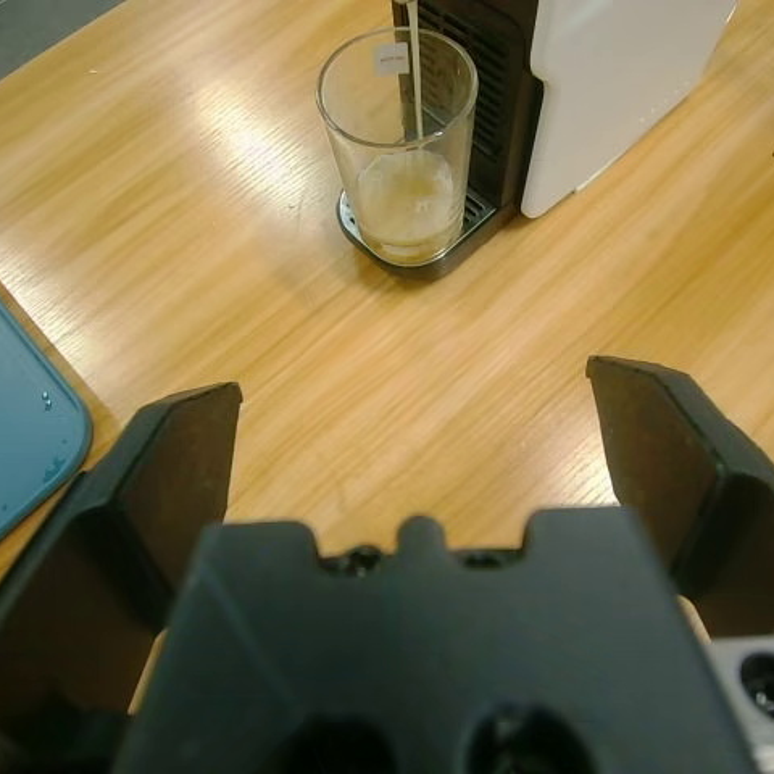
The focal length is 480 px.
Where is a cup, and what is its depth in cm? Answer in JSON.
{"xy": [400, 153], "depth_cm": 20.8}
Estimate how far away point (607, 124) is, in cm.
28.1
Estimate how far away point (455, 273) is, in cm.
30.5
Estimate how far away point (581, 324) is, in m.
0.29
